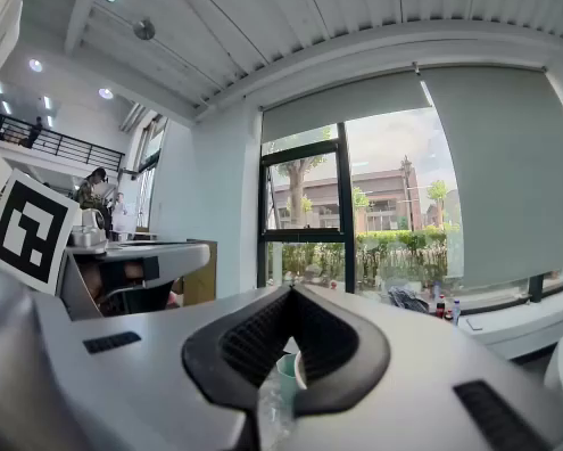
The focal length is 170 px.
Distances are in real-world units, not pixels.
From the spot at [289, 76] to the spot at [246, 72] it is 0.60 m.
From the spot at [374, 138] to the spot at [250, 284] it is 1.75 m.
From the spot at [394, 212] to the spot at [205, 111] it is 2.60 m.
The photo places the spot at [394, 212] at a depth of 1.16 m.
